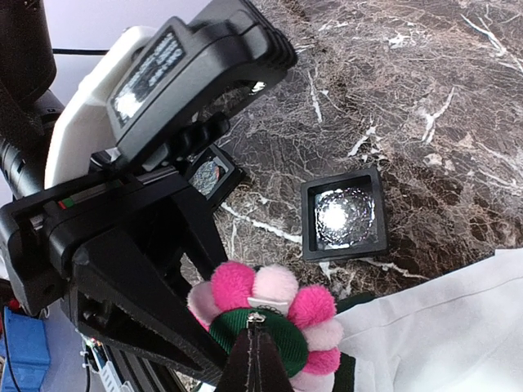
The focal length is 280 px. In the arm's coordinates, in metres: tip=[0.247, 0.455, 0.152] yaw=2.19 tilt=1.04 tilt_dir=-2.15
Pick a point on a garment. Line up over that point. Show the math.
Garment: pixel (447, 334)
Where the gripper would land: (346, 331)
Error right in the image: about 0.077 m
Error up in the image: about -0.014 m
Image right, in the arm's axes = (cos(yaw), sin(yaw)) = (cos(2.19), sin(2.19)) = (-0.580, 0.814)
Image up, in the arm's axes = (-sin(yaw), cos(yaw)) = (-0.814, -0.580)
Move = error right * image right + error up * image up = 0.077 * (-0.580, 0.814) + (-0.014) * (-0.814, -0.580) = (-0.033, 0.071) m
Goal = tip + move = (0.247, 0.455) + (-0.033, 0.071) = (0.214, 0.526) m
Distance to move = sqrt((-0.033)^2 + 0.071^2) = 0.078 m
Lined up already (within 0.02 m)? 0.078 >= 0.02, so no
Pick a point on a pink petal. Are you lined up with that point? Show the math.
Pink petal: pixel (233, 278)
Where the gripper would land: (346, 331)
Error right in the image: about -0.002 m
Error up in the image: about 0.021 m
Image right, in the arm's axes = (cos(yaw), sin(yaw)) = (cos(2.19), sin(2.19)) = (-0.580, 0.814)
Image up, in the arm's axes = (-sin(yaw), cos(yaw)) = (-0.814, -0.580)
Move = error right * image right + error up * image up = -0.002 * (-0.580, 0.814) + 0.021 * (-0.814, -0.580) = (-0.016, -0.014) m
Goal = tip + move = (0.247, 0.455) + (-0.016, -0.014) = (0.231, 0.441) m
Distance to move = sqrt((-0.016)^2 + (-0.014)^2) = 0.021 m
Lined up (within 0.02 m)? 0.021 >= 0.02, so no
